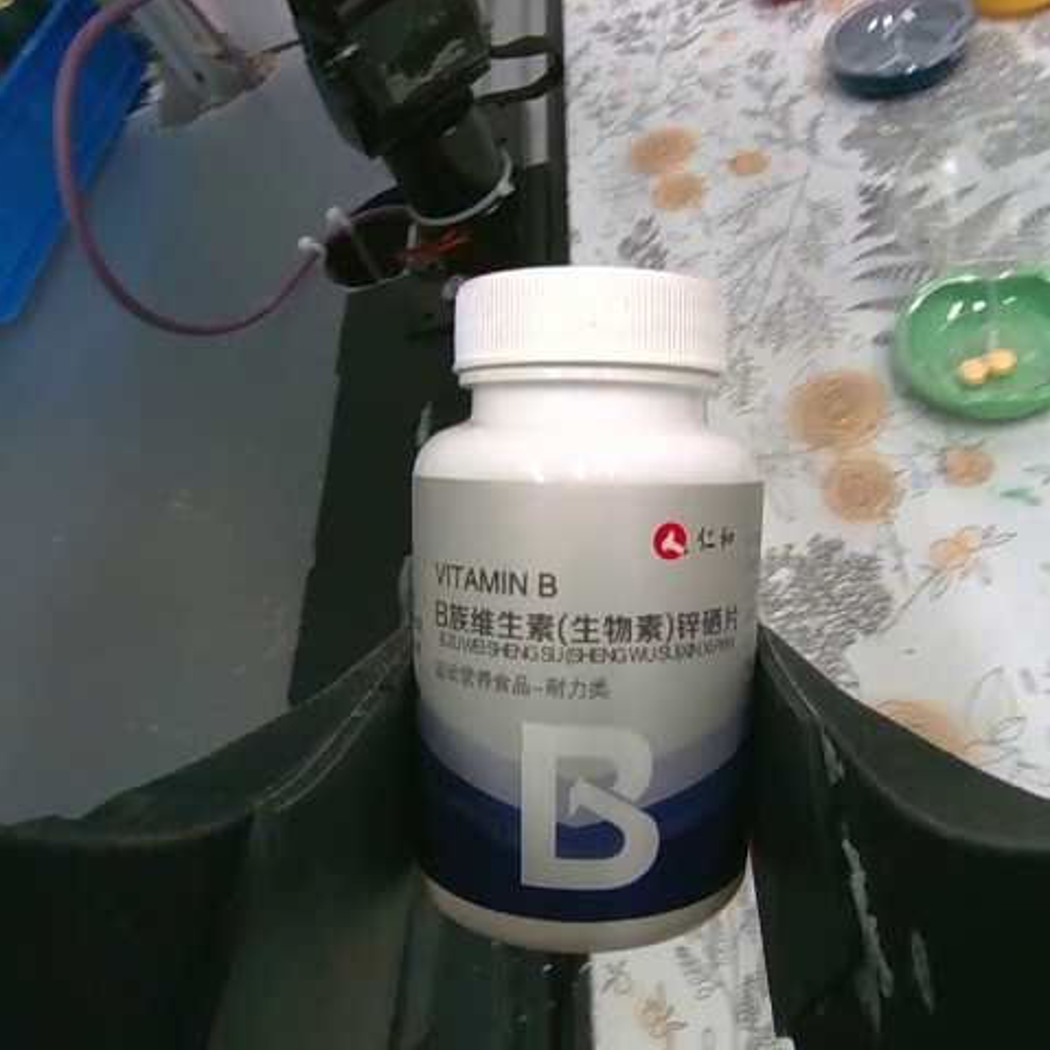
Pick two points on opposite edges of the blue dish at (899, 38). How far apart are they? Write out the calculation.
Physical size ~ 7.0 cm
Opposite edges: (825, 48), (965, 48)
Size in the image = 965 - 825 = 140 px
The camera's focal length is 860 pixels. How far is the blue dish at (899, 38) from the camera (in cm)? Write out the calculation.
Distance = focal length * physical size / size in the image = 860 * 7.0 / 140 = 43.0 cm
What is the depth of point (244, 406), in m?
0.482
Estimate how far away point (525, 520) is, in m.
0.104
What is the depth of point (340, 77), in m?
0.391
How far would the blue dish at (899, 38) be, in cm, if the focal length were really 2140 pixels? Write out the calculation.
Distance = focal length * physical size / size in the image = 2140 * 7.0 / 140 = 107.0 cm
